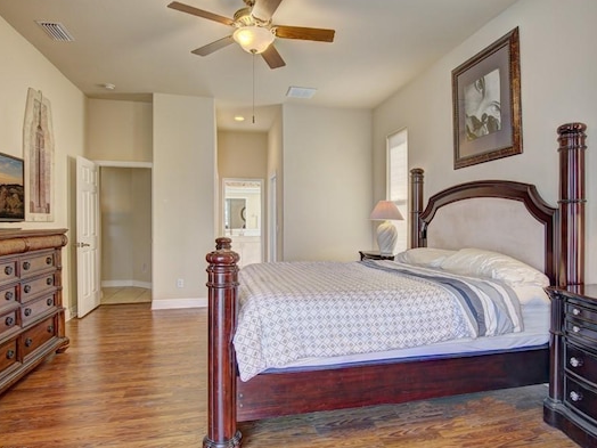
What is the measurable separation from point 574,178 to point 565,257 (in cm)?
48

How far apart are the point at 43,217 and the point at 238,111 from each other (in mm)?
3051

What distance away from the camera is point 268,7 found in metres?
2.45

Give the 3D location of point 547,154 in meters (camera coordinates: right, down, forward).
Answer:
(1.78, -0.50, 2.50)

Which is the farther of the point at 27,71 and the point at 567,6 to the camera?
the point at 27,71

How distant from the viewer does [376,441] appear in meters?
1.91

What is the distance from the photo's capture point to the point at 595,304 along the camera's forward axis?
5.68 ft

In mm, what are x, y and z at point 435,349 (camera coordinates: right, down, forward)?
(764, 696, 1975)

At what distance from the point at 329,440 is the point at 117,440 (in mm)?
1130

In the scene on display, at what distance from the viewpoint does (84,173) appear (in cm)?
479

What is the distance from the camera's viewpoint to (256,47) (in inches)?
111

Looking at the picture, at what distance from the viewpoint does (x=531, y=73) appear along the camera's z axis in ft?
8.68

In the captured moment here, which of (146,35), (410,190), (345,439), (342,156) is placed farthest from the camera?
(342,156)

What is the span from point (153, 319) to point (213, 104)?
118 inches

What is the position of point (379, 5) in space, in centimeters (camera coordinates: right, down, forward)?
(64, -172, 282)

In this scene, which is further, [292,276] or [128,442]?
[292,276]

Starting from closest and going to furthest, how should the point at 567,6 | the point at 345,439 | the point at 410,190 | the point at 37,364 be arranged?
the point at 345,439 < the point at 567,6 < the point at 37,364 < the point at 410,190

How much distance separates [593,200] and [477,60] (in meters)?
1.68

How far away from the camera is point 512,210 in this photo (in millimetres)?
2727

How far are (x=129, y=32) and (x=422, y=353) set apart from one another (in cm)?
358

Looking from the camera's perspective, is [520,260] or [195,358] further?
[195,358]

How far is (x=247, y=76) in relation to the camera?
436 centimetres

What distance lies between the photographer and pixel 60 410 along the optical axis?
2314mm
